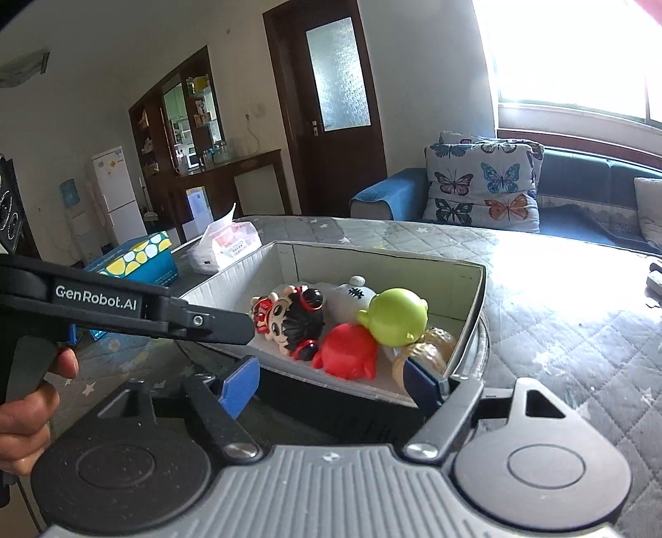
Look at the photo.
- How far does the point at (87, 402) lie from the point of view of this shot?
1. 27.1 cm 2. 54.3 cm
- 1
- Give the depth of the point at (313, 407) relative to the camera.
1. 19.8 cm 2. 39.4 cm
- 1
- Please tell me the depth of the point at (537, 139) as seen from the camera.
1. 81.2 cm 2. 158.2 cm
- 2
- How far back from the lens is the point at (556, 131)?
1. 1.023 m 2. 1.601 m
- 2
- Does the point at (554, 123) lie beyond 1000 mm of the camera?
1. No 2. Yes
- 2
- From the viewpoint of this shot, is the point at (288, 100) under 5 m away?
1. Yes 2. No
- 1
